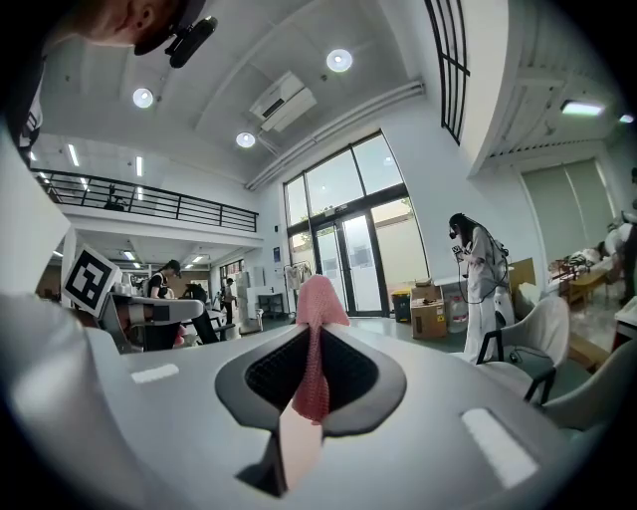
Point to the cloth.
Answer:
[315, 346]

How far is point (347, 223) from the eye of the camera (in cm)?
348.7

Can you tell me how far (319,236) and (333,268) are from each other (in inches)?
35.89

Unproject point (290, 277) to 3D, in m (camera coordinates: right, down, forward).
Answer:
(-0.689, 0.694, 3.949)

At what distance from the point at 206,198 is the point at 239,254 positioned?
2438mm

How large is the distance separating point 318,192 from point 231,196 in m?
2.909

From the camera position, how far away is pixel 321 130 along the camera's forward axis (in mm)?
3227

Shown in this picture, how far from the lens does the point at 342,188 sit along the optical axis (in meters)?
3.611

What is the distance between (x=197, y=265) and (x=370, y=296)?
7103 mm

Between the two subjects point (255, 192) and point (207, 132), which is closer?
point (207, 132)

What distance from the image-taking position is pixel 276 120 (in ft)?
9.947

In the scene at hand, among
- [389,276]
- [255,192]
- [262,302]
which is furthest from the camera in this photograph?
[255,192]

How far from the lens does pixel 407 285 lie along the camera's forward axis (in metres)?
2.651

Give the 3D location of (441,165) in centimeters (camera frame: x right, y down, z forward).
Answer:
(231.8, -158.1, 210.1)

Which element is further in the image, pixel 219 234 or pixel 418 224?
pixel 219 234

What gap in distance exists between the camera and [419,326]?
5.547 ft

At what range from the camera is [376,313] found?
2926mm

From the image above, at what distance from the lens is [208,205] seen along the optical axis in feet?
12.472
